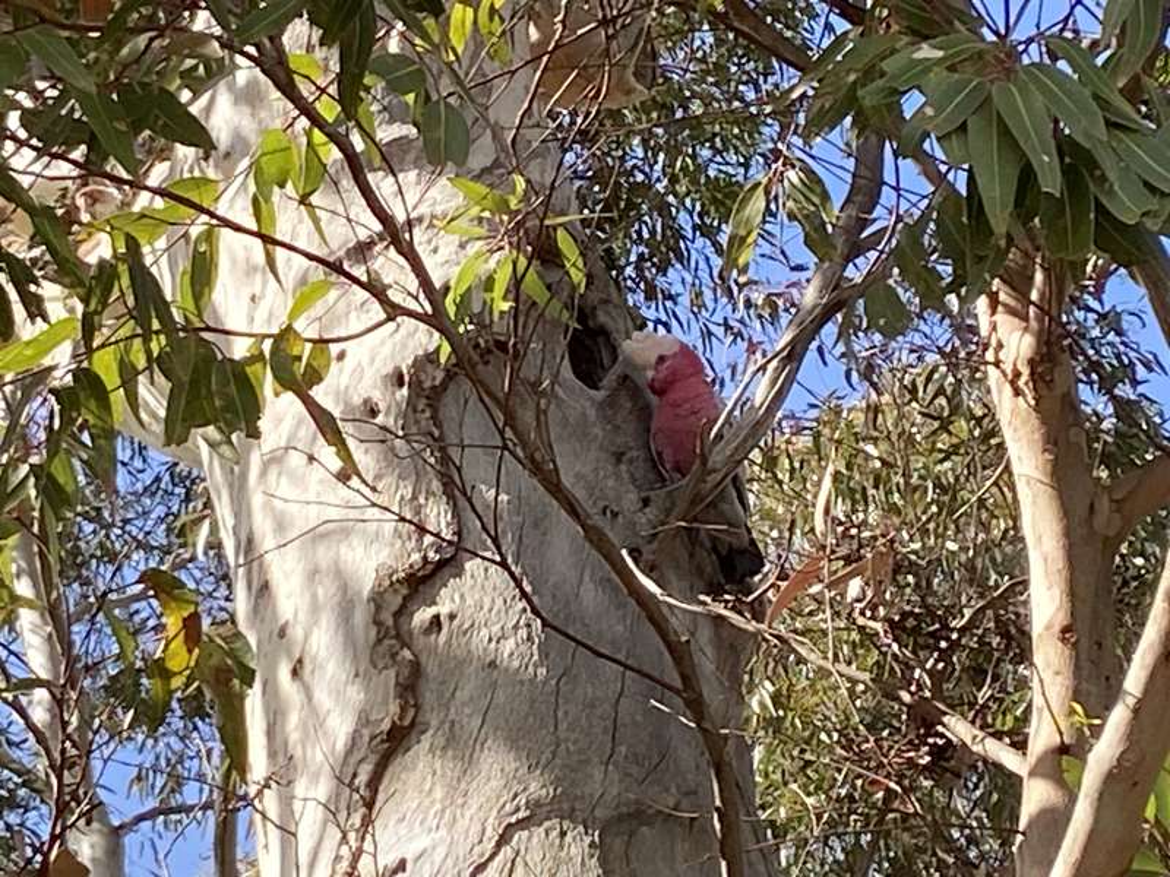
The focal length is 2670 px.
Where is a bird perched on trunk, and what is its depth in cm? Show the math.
Location: (686, 437)
Endpoints: (648, 332), (748, 578)
Size in the image = √((748 - 648)² + (578 - 332)²) = 266 px
Actual size ≈ 30.4 cm
Depth = focal length × actual size / size in the image = 2670 × 30.4 / 266 = 305.1 cm
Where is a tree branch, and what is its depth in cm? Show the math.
Location: (796, 333)
Endpoints: (685, 518), (884, 138)
Size in the image = √((884 - 685)² + (518 - 138)²) = 429 px
Actual size ≈ 47.9 cm
Depth = focal length × actual size / size in the image = 2670 × 47.9 / 429 = 298.1 cm
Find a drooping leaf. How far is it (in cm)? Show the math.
Location: (312, 407)
Endpoints: (275, 338), (363, 481)
Size in the image = √((363 - 275)² + (481 - 338)²) = 168 px
Actual size ≈ 16.5 cm
Depth = focal length × actual size / size in the image = 2670 × 16.5 / 168 = 262.2 cm
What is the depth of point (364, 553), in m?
2.767
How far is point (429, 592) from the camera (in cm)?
273.4
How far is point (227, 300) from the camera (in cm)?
309.8
